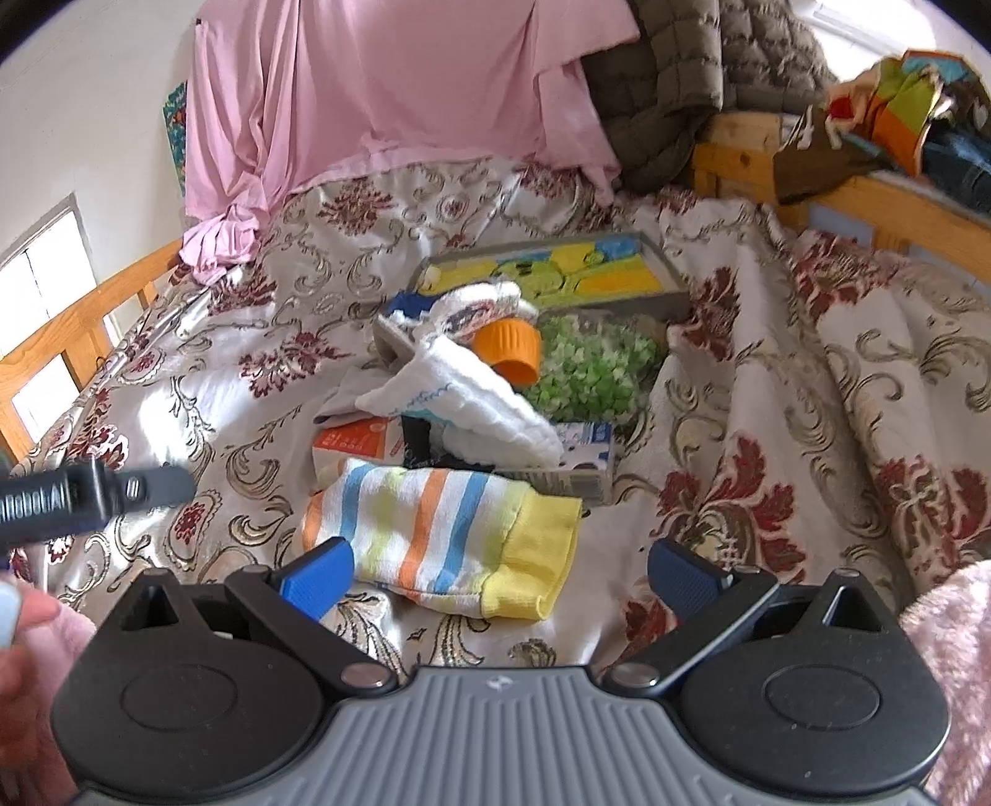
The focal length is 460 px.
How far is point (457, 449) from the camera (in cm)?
33.6
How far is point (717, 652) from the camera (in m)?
0.06
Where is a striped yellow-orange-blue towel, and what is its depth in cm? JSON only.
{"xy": [459, 541], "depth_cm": 28.0}
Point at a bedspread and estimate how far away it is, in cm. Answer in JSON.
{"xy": [813, 429], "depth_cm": 28.9}
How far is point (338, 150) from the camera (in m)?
0.96
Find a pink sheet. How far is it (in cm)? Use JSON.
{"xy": [304, 93], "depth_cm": 88.1}
